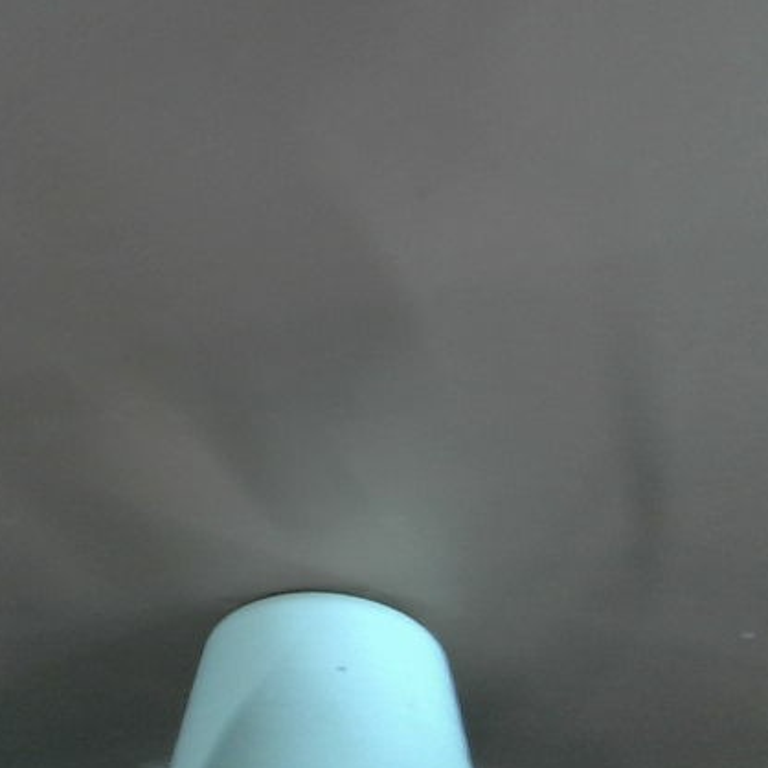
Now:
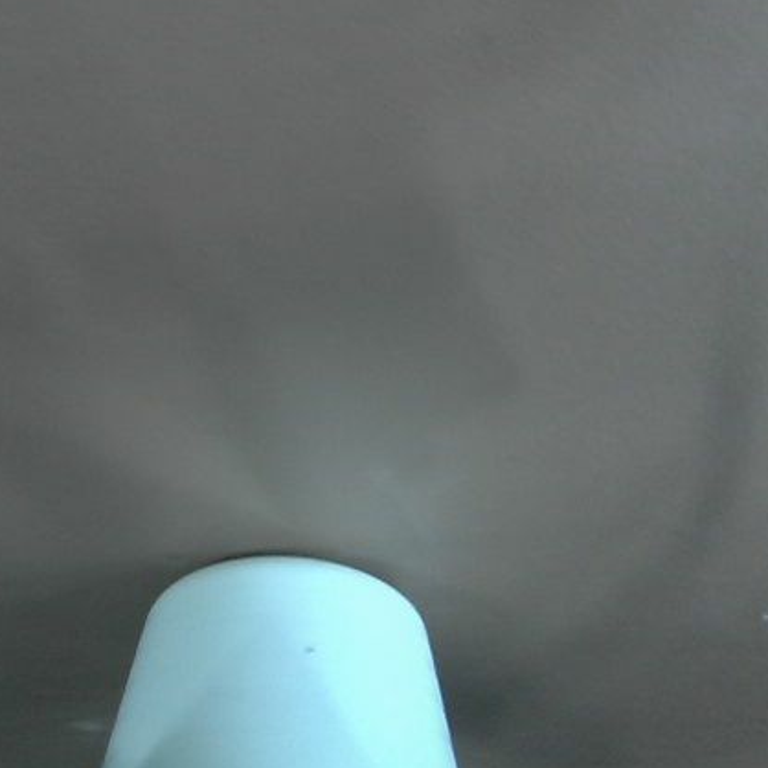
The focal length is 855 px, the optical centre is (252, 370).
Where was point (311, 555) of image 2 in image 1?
[334, 591]
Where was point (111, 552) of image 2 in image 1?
[168, 596]
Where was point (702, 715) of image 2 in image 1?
[696, 726]
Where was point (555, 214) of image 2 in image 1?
[486, 312]
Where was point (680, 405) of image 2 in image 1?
[611, 449]
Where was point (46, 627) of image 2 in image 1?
[115, 668]
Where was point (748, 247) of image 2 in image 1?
[634, 328]
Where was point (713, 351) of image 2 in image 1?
[627, 406]
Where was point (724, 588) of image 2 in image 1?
[685, 604]
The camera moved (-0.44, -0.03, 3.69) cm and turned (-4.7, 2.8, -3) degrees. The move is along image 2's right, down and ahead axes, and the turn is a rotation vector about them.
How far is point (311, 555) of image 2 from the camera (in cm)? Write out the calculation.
In image 1: (334, 591)
Lens distortion: small
Corrected for the turn = (334, 591) rotated by (4.7, -2.8, 3) degrees = (281, 520)
Shift in y = 520 − 555 = -35 px
Pixels from centre = 520 − 370 = 150 px
Depth = (focal length × move down − pixels from centre × move ahead) ÷ shift = (855 × (-0.03) − 150 × 3.69) ÷ (-35) = (-25.65 − 553.5) ÷ (-35) = -579.15 ÷ (-35) = 16.5 cm
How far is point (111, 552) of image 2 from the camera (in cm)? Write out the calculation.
In image 1: (168, 596)
Lens distortion: small
Corrected for the turn = (168, 596) rotated by (4.7, -2.8, 3) degrees = (118, 518)
Shift in y = 518 − 552 = -34 px
Pixels from centre = 518 − 370 = 148 px
Depth = (focal length × move down − pixels from centre × move ahead) ÷ shift = (855 × (-0.03) − 148 × 3.69) ÷ (-34) = (-25.65 − 546.12) ÷ (-34) = -571.77 ÷ (-34) = 16.8 cm
